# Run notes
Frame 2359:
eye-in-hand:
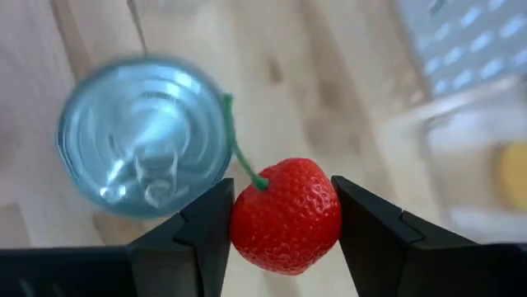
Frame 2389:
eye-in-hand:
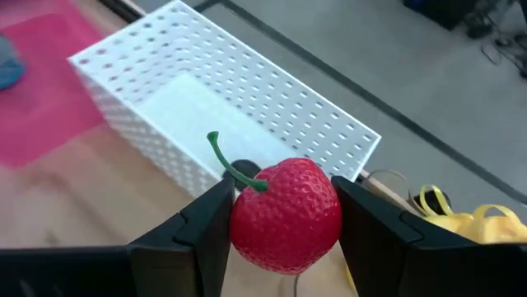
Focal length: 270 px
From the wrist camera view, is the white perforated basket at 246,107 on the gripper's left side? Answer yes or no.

Yes.

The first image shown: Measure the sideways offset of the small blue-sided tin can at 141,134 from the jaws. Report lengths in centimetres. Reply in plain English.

Roughly 7.2cm to the left for the small blue-sided tin can at 141,134.

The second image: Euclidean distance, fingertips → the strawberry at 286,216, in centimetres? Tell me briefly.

About 2.6cm.

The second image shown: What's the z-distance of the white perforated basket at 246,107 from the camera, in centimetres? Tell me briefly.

Looks like 37.9cm.

